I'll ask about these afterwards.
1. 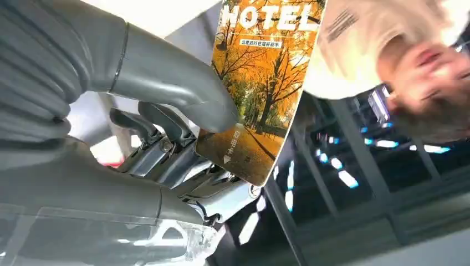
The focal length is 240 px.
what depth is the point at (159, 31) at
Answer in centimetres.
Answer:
51.7
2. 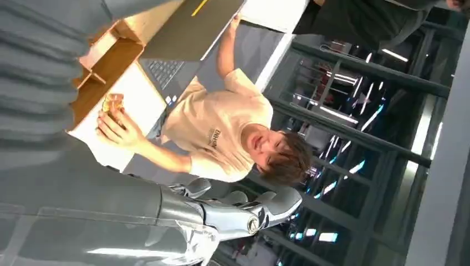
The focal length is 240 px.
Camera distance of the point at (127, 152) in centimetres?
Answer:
72.9
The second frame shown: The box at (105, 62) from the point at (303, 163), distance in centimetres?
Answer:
69.5
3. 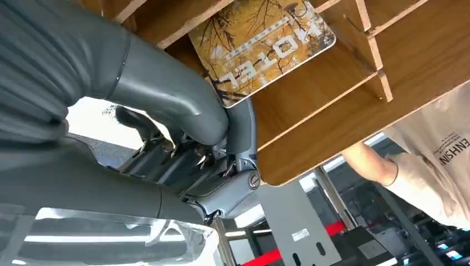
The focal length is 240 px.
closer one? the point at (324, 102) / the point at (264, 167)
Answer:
point at (324, 102)
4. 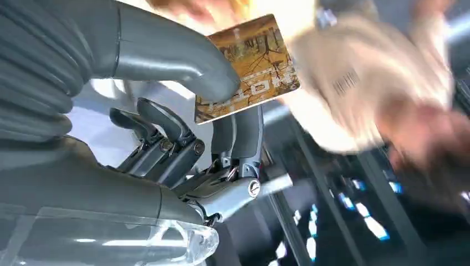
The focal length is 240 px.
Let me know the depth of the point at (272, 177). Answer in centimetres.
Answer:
98.8
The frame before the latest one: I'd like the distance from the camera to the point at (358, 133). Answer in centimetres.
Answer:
17.2
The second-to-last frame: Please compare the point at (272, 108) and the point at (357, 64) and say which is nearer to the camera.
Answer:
point at (357, 64)
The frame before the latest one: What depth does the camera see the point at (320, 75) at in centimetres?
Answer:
17.4
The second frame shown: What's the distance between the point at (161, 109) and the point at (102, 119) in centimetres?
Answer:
25.0
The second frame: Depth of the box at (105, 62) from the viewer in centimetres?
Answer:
42.7
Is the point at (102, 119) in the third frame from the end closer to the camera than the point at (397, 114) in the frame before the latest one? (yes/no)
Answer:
No.
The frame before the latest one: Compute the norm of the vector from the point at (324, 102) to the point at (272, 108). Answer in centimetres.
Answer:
3.9
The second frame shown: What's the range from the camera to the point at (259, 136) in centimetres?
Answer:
94.5
